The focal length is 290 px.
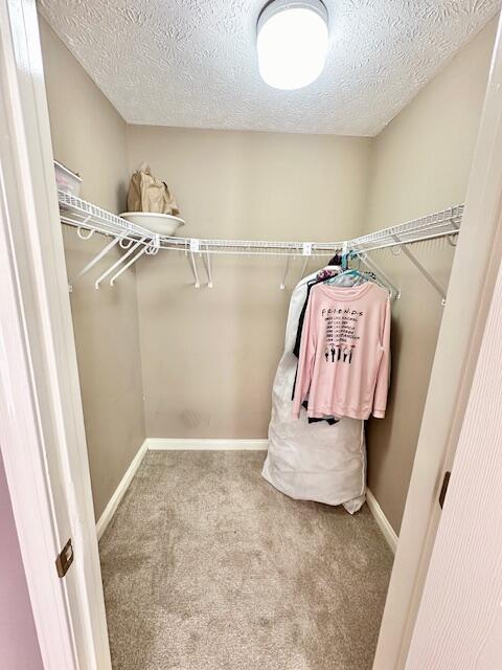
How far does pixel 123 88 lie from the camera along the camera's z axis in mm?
1535

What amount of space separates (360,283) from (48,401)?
5.21 ft

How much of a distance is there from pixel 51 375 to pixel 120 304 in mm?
1485

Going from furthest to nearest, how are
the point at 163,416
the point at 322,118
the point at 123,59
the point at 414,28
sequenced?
the point at 163,416 > the point at 322,118 > the point at 123,59 > the point at 414,28

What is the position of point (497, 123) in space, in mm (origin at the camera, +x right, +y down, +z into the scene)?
(411, -354, 479)

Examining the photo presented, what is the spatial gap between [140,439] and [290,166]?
234cm

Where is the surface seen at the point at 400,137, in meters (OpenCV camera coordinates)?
(0.86, -1.14, 1.66)

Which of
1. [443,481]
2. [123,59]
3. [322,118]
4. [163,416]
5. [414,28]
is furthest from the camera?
[163,416]

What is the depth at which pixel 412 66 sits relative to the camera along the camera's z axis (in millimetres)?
1315

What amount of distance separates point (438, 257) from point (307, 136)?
4.18 ft

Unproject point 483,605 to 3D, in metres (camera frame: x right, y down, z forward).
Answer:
(0.38, 0.45, 0.47)

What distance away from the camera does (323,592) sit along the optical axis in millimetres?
1388

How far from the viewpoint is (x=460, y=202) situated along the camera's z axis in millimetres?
1197

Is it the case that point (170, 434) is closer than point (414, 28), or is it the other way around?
point (414, 28)

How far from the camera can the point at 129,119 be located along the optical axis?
185 centimetres

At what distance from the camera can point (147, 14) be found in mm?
1087

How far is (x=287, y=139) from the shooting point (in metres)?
1.96

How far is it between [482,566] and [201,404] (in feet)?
6.74

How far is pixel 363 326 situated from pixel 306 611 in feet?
4.55

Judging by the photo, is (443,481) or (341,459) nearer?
(443,481)

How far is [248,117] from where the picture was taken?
70.0 inches

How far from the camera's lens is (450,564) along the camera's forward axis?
53 cm

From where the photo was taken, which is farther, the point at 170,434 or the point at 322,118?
the point at 170,434
